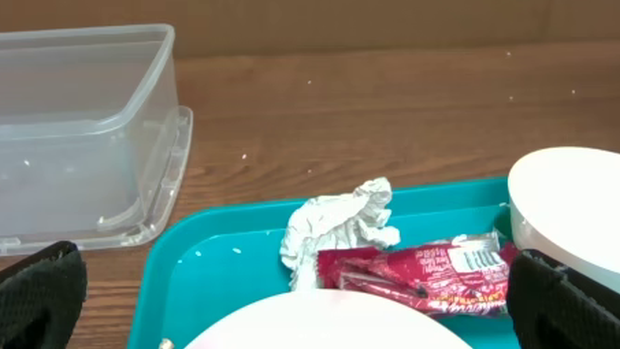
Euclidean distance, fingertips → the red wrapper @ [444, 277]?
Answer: 0.212 m.
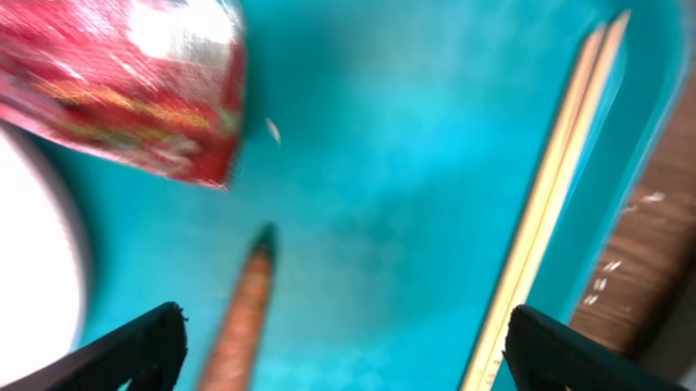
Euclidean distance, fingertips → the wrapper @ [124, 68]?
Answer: 0.123 m.
